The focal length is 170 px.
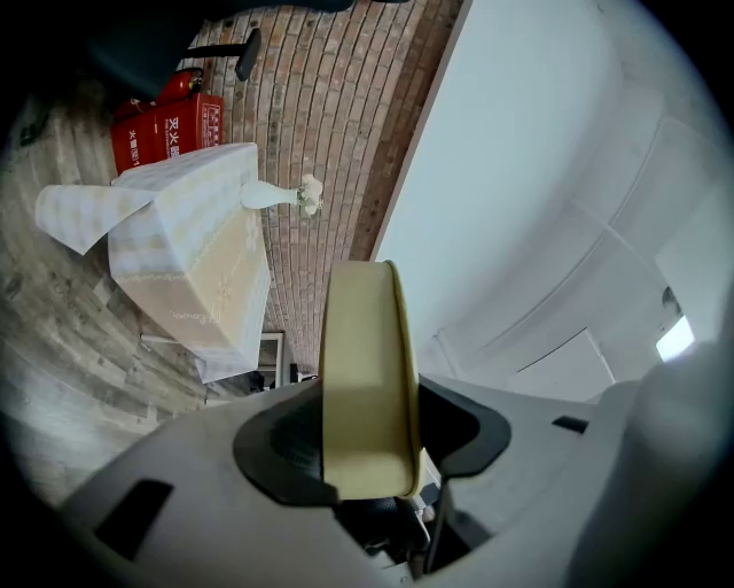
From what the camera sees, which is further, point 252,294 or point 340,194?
point 340,194

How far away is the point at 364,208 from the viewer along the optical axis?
3.261 ft

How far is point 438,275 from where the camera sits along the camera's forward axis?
1414 millimetres

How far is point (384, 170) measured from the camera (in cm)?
83.9

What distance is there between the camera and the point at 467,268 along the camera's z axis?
4.661 feet

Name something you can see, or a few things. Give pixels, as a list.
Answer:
- table (194, 229)

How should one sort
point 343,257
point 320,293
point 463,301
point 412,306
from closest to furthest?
1. point 343,257
2. point 320,293
3. point 412,306
4. point 463,301

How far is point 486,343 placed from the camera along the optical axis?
6.483 ft

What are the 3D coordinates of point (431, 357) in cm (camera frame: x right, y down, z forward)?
(108.0, 109.3, 274.1)

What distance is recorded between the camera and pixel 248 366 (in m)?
0.666

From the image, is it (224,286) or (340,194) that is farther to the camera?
(340,194)

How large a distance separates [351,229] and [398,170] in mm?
456

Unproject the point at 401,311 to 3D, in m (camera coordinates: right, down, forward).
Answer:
(0.022, 0.012, 0.112)

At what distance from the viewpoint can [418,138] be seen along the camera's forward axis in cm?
63.8

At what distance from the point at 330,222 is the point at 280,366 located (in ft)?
4.744

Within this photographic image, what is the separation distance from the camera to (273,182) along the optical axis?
750mm

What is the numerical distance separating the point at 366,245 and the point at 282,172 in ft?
2.281

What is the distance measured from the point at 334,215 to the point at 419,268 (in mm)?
726
